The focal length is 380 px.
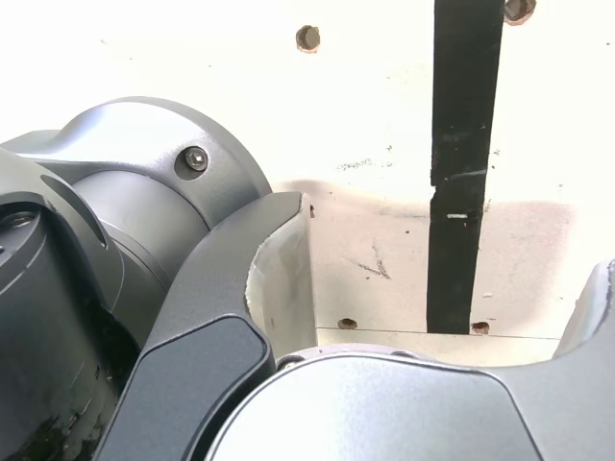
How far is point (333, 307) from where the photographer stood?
19.3 cm

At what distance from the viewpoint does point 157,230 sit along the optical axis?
5.09 inches

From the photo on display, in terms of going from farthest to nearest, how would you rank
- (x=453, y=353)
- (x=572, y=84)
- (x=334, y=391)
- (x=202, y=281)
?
(x=453, y=353), (x=572, y=84), (x=202, y=281), (x=334, y=391)

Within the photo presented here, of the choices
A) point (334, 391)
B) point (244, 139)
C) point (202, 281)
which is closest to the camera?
point (334, 391)

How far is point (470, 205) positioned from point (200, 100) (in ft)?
0.373

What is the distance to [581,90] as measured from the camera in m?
0.120

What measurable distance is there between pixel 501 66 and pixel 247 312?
112 mm

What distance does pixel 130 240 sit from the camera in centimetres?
12.2

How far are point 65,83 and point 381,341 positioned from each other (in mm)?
189

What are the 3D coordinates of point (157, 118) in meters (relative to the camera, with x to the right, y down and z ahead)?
(-0.056, -0.042, 0.141)

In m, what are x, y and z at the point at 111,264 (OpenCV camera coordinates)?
(-0.053, 0.009, 0.103)

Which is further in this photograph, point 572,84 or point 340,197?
point 340,197

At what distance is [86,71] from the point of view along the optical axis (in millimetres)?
147

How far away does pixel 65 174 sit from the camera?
0.469 feet

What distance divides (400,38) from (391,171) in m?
0.047

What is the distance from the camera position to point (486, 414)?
5.1 centimetres

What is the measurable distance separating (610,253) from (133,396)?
0.572 ft

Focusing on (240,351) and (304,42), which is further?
(304,42)

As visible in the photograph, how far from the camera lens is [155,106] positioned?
142mm

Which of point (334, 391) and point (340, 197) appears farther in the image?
point (340, 197)

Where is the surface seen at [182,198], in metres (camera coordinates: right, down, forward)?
(-0.046, -0.012, 0.142)

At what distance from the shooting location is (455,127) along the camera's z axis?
0.133 metres
